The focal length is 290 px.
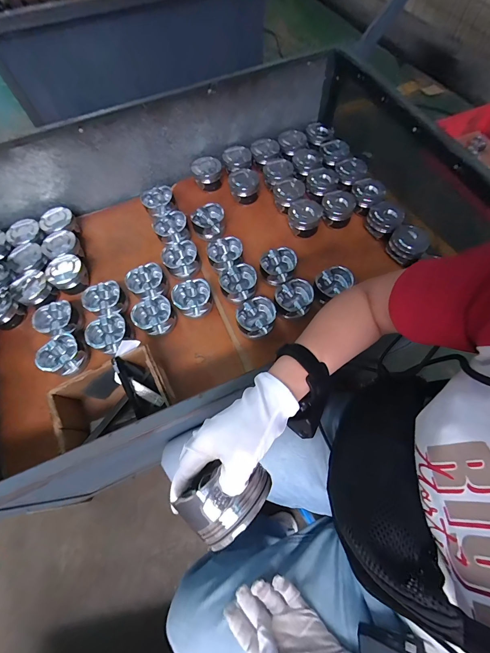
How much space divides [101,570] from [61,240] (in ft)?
3.104

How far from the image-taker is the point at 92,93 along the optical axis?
1.265 meters

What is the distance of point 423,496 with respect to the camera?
25.5 cm

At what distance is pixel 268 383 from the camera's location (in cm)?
29.5

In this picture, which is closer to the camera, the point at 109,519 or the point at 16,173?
the point at 16,173

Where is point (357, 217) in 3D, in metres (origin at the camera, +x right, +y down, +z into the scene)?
(0.297, -0.286, 0.766)

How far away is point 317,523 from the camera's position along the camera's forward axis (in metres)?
0.490

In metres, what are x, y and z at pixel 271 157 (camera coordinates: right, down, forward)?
(0.076, -0.483, 0.837)

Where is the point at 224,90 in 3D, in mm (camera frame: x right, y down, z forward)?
(-51, -597, 743)

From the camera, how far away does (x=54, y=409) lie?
52.3 centimetres

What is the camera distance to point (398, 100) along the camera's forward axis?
692 mm

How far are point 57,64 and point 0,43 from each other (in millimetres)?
174

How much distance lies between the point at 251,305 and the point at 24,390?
530 mm

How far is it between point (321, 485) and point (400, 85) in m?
1.830

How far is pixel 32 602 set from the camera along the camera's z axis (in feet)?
2.799

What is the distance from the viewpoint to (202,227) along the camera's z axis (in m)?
0.734

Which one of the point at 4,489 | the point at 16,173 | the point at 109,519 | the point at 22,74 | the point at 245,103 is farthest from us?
the point at 22,74

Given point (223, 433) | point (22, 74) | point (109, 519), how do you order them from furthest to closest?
point (22, 74) > point (109, 519) > point (223, 433)

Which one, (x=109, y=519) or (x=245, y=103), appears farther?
(x=109, y=519)

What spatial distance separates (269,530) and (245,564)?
1.179ft

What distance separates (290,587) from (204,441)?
0.972 feet

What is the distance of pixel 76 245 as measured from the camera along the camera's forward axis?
0.752 metres
